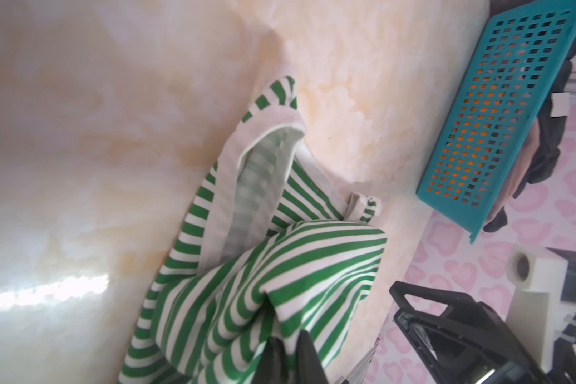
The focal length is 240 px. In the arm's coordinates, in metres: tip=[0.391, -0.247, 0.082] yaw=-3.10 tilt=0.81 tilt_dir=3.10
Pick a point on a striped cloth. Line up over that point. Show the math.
Striped cloth: pixel (291, 284)
Where the gripper would land: (226, 285)
Gap right in the picture ≈ 0.010 m
Gap up in the picture ≈ 0.019 m
Picture right, in the arm's axes = (cos(yaw), sin(yaw)) = (cos(-3.10), sin(-3.10)) = (-0.999, -0.042)
Picture up, in the arm's axes = (-sin(yaw), cos(yaw)) = (0.042, -0.999)
Move = gap right * picture right + gap up * picture up = 0.010 * (-0.999, -0.042) + 0.019 * (0.042, -0.999) = (-0.009, -0.019) m
Goal = tip + move = (0.391, -0.247) + (-0.009, -0.019) = (0.382, -0.266) m
Distance to move = sqrt((-0.009)^2 + (-0.019)^2) = 0.021 m
Already lined up (within 0.02 m)? 0.021 >= 0.02, so no
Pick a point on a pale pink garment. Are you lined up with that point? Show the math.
Pale pink garment: pixel (531, 142)
Where the gripper would land: (226, 285)
Gap right in the picture ≈ 0.409 m
Gap up in the picture ≈ 0.003 m
Picture right, in the arm's axes = (cos(yaw), sin(yaw)) = (cos(-3.10), sin(-3.10)) = (-0.999, -0.042)
Picture up, in the arm's axes = (-sin(yaw), cos(yaw)) = (0.042, -0.999)
Move = gap right * picture right + gap up * picture up = 0.409 * (-0.999, -0.042) + 0.003 * (0.042, -0.999) = (-0.408, -0.020) m
Goal = tip + move = (0.391, -0.247) + (-0.408, -0.020) = (-0.017, -0.267) m
Distance to move = sqrt((-0.408)^2 + (-0.020)^2) = 0.408 m
Lined up (within 0.02 m)? 0.408 >= 0.02, so no
